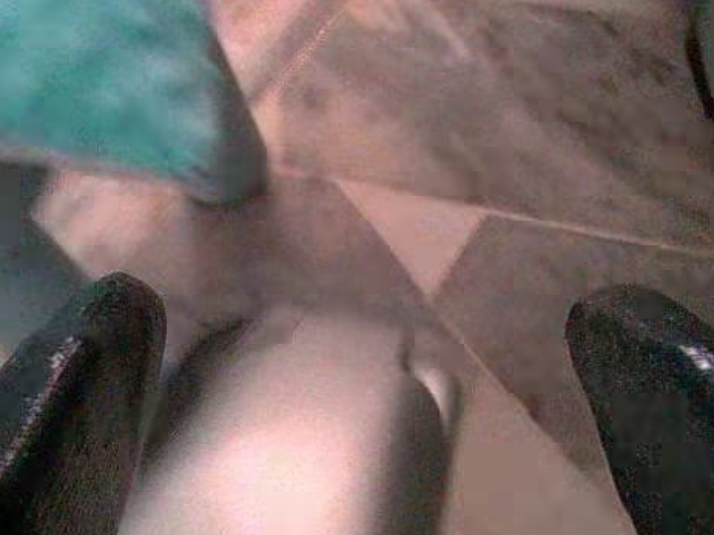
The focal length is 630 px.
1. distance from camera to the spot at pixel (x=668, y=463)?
8 cm
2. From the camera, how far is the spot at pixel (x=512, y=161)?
62 cm
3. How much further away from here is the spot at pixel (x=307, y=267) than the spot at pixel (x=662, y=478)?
48 cm
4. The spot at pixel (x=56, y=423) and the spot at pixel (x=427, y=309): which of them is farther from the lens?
the spot at pixel (x=427, y=309)
